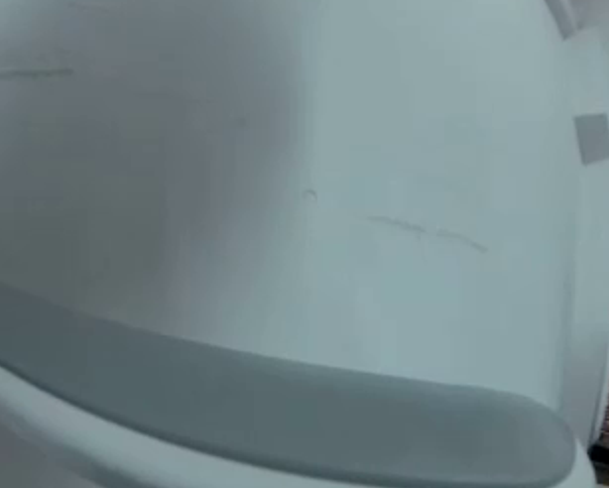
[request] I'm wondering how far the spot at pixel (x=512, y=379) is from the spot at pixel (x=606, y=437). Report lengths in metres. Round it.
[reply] 1.15m or so.
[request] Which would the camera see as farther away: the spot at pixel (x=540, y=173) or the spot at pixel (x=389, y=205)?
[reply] The spot at pixel (x=540, y=173), by depth.
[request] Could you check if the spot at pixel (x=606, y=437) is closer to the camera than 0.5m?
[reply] no
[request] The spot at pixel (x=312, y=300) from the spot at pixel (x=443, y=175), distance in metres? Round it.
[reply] Around 0.27m.
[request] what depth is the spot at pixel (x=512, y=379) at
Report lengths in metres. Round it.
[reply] Roughly 0.53m.
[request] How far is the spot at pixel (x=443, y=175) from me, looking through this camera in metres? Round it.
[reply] About 0.39m from the camera.
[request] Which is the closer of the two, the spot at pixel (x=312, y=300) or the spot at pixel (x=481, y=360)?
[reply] The spot at pixel (x=312, y=300) is nearer.
